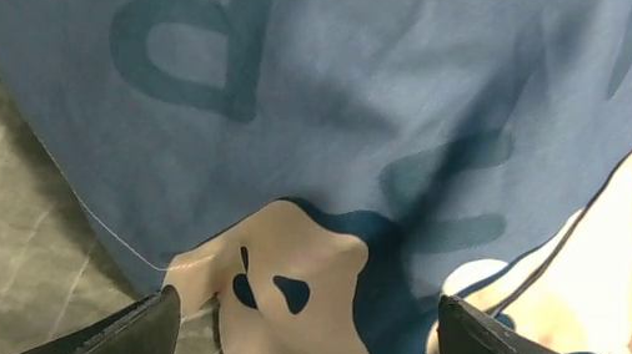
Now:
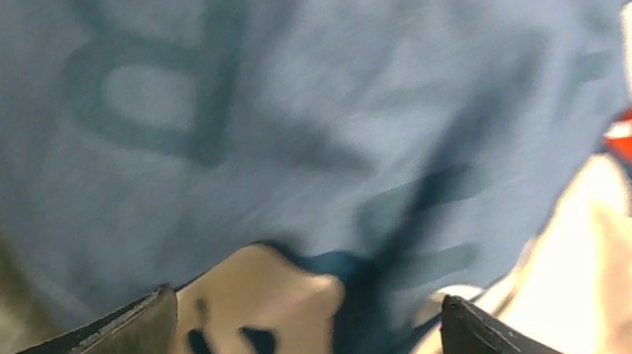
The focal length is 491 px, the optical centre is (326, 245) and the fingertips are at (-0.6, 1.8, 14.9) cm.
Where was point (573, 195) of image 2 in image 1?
[629, 166]
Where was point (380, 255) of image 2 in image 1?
[406, 219]
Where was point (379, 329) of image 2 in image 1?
[401, 292]
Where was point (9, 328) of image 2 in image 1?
[78, 259]
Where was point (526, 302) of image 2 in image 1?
[557, 277]
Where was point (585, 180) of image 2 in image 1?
out of view
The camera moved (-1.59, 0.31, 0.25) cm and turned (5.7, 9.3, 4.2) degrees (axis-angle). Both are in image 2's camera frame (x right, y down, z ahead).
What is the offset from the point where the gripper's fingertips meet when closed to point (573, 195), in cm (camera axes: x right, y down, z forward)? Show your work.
Same point in image 1: (629, 166)
Lens distortion: small
Without the rotation = (629, 166) rotated by (-5.7, -9.3, -4.2) degrees = (521, 203)
Parallax in x = 521 - 573 = -52 px
Pixels from centre = 521 - 326 = 195 px
Depth = (focal length * move right - pixels from centre * move ahead) / parallax = (491 * (-1.59) - 195 * 0.25) / (-52) = (-780.69 - 48.75) / (-52) = -829.44 / (-52) = 16.0 cm
Right of the camera = (x - centre x) * depth / focal length = (573 - 326) * 16.0 / 491 = 8.0 cm
Down from the camera = (y - centre y) * depth / focal length = (195 - 245) * 16.0 / 491 = -1.6 cm
Offset = (right, down, depth) - fingertips = (8.0, -1.6, 16.0) - (-0.6, 1.8, 14.9) = (8.6, -3.4, 1.1) cm
Is that point where the fingertips would close? no
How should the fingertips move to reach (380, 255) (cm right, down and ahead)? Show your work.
Same point in image 1: (406, 219)
Lens distortion: small
Without the rotation = (406, 219) rotated by (-5.7, -9.3, -4.2) degrees = (325, 265)
Parallax in x = 325 - 380 = -55 px
Pixels from centre = 325 - 326 = -1 px
Depth = (focal length * move right - pixels from centre * move ahead) / parallax = (491 * (-1.59) - (-1) * 0.25) / (-55) = (-780.69 - (-0.25)) / (-55) = -780.44 / (-55) = 14.2 cm
Right of the camera = (x - centre x) * depth / focal length = (380 - 326) * 14.2 / 491 = 1.6 cm
Down from the camera = (y - centre y) * depth / focal length = (255 - 245) * 14.2 / 491 = 0.3 cm
Offset = (right, down, depth) - fingertips = (1.6, 0.3, 14.2) - (-0.6, 1.8, 14.9) = (2.2, -1.5, -0.7) cm
Is that point where the fingertips would close? maybe
